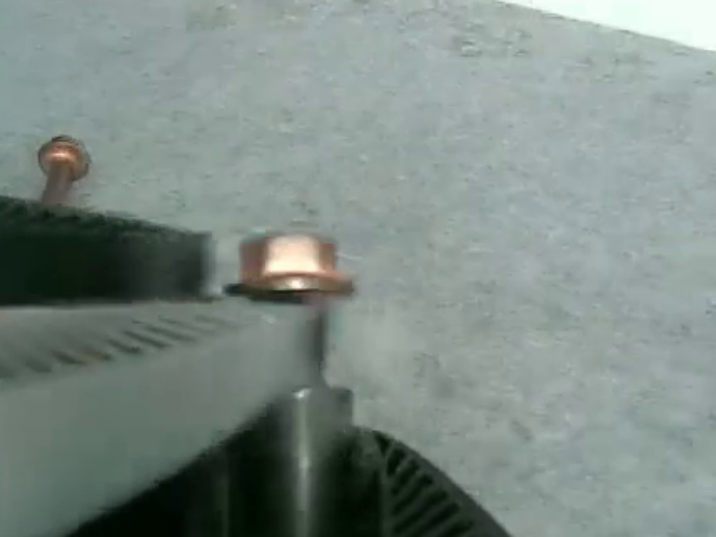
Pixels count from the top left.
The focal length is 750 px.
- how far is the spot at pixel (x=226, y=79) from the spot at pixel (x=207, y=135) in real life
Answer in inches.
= 2.1
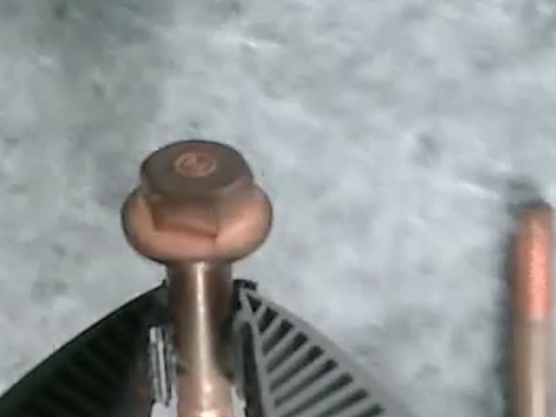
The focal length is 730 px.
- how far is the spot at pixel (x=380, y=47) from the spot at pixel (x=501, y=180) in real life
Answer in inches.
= 1.7
